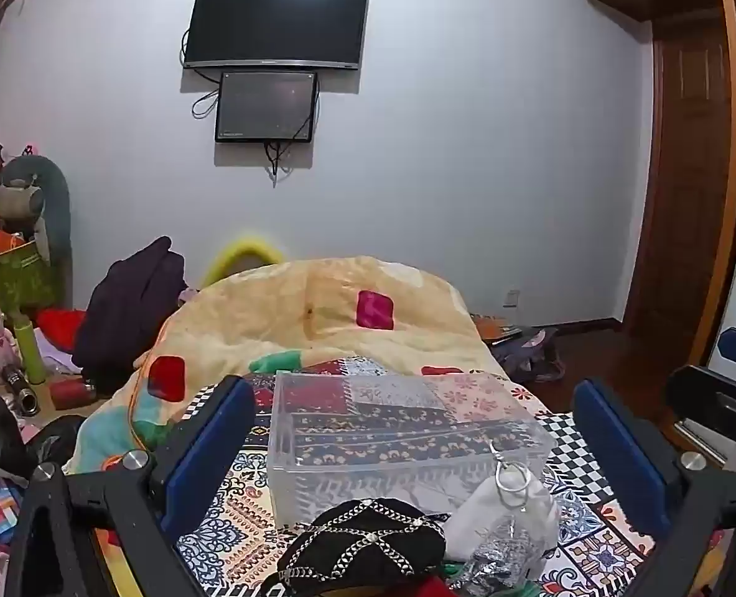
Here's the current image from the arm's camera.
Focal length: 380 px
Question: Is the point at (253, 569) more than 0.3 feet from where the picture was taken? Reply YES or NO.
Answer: YES

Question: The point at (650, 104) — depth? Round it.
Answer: ~5 feet

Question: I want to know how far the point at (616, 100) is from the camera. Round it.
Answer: ~5 feet

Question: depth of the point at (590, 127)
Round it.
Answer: ~5 feet

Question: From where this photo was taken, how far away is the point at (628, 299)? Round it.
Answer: ~7 feet

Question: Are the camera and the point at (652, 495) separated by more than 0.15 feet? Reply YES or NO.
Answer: YES

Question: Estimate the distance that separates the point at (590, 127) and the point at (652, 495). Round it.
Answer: ~7 feet

